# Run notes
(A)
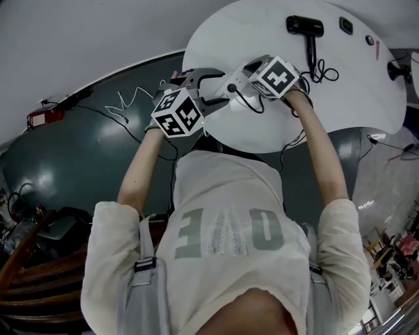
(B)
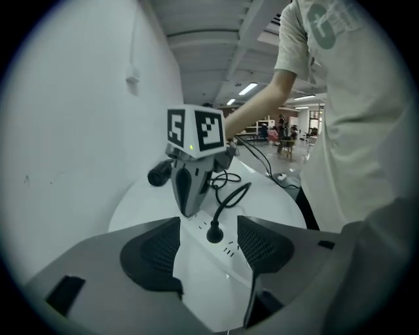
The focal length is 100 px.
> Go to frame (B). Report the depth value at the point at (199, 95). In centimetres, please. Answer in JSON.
{"answer_cm": 344.7}
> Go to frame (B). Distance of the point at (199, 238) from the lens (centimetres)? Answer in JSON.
{"answer_cm": 15.3}
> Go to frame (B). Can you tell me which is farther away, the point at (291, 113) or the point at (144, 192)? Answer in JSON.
{"answer": "point at (291, 113)"}
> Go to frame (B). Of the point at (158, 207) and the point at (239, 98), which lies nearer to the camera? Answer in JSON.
{"answer": "point at (158, 207)"}
